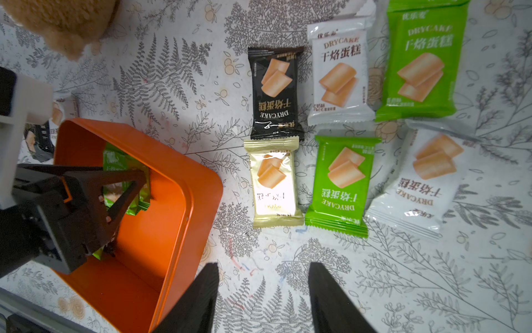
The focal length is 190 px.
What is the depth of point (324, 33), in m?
0.158
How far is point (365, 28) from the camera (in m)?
0.148
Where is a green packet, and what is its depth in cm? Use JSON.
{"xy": [427, 24], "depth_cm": 13.6}
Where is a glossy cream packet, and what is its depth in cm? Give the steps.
Pixel: (278, 211)
Opposite edges: (271, 139), (278, 225)
Size in pixels = √((278 - 271)² + (225 - 139)²) = 86 px
Physical size ≈ 7.9 cm
Depth = focal length · physical size / size in pixels = 190 · 7.9 / 86 = 17.5 cm
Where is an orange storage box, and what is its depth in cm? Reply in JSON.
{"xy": [133, 286], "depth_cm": 25.3}
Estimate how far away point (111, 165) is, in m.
0.225
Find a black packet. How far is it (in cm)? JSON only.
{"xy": [276, 123], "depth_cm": 17.5}
